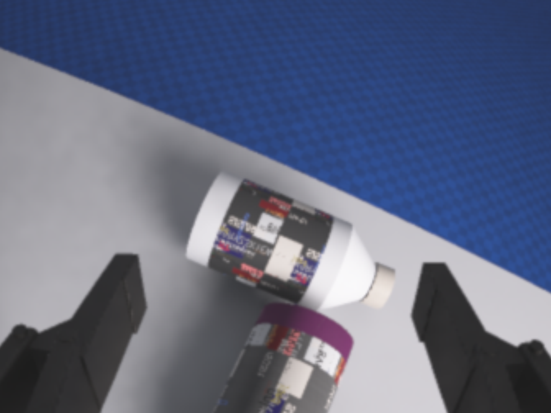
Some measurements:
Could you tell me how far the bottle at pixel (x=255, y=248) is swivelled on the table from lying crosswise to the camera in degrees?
19
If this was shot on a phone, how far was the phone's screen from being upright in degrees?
56
